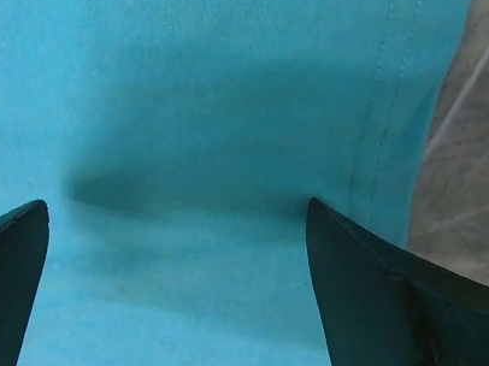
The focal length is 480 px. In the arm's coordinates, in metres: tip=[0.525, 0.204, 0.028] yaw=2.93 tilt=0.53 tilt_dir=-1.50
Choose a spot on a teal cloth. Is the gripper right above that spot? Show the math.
Teal cloth: at (175, 53)
Where the gripper would land: (180, 198)
Gap right in the image ≈ 0.000 m
Gap up in the image ≈ 0.048 m
Image right, in the arm's axes = (cos(yaw), sin(yaw)) = (cos(2.93), sin(2.93)) = (-0.978, 0.210)
Image up, in the arm's axes = (-sin(yaw), cos(yaw)) = (-0.210, -0.978)
Move = gap right · image right + gap up · image up = 0.000 · (-0.978, 0.210) + 0.048 · (-0.210, -0.978) = (-0.010, -0.047) m
New position = tip + move = (0.525, 0.204) + (-0.010, -0.047) = (0.515, 0.157) m
Distance to move = √((-0.010)² + (-0.047)²) = 0.048 m
Lined up (within 0.02 m)? 0.048 ≥ 0.02, so no
